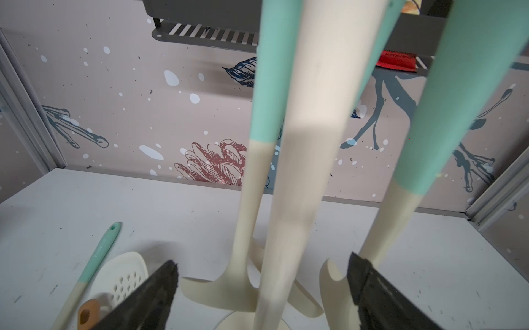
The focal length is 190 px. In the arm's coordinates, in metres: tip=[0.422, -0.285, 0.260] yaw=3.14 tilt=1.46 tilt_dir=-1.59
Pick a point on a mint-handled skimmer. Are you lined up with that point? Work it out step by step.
Mint-handled skimmer: pixel (111, 234)
Spot straight below the gripper: (263, 266)
Gap right in the picture ≈ -0.257 m
Gap up in the picture ≈ 0.172 m
Picture right, in the arm's axes = (cos(yaw), sin(yaw)) = (cos(3.14), sin(3.14)) = (-1.000, 0.002)
Picture up, in the arm's axes = (-sin(yaw), cos(yaw)) = (-0.002, -1.000)
Move = gap right · picture right + gap up · picture up = -0.257 · (-1.000, 0.002) + 0.172 · (-0.002, -1.000) = (0.257, -0.173) m
Goal = tip + move = (0.422, -0.285) + (0.257, -0.173) = (0.679, -0.458) m
Length of the move = √(0.257² + (-0.173)²) = 0.310 m
Lined up (within 0.02 m)? 0.310 ≥ 0.02, so no
